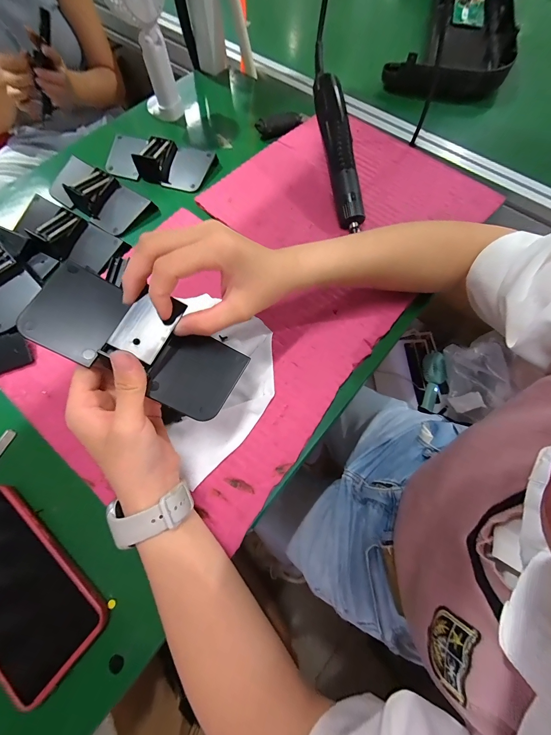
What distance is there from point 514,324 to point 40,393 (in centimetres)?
46.3

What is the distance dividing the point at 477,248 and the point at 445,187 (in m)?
0.197

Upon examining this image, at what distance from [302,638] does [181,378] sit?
3.297ft

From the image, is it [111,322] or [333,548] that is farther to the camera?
[333,548]

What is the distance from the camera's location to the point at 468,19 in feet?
1.952

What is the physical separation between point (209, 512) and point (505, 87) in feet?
2.544

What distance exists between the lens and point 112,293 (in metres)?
0.241

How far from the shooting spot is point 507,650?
0.460 feet

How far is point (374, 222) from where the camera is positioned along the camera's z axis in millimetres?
399

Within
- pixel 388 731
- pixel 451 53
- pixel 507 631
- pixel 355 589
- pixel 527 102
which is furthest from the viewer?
pixel 527 102

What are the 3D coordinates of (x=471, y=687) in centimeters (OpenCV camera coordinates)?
(11.8, 19.3, 17.7)

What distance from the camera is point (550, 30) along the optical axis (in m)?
0.711

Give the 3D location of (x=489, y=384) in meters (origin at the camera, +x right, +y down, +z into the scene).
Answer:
(0.551, 0.045, 0.759)

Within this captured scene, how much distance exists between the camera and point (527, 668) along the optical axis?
0.436 ft

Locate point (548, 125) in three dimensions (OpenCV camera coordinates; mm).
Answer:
(828, -736, 894)

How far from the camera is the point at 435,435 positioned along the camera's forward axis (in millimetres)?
438

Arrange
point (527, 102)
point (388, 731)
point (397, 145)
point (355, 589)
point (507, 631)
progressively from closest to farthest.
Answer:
point (507, 631) < point (388, 731) < point (355, 589) < point (397, 145) < point (527, 102)

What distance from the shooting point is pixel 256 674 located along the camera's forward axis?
222 millimetres

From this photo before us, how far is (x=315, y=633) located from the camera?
867mm

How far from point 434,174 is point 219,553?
546 mm

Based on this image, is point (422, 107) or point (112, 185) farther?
point (422, 107)

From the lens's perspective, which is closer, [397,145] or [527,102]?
[397,145]

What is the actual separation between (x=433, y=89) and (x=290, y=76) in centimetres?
25.4
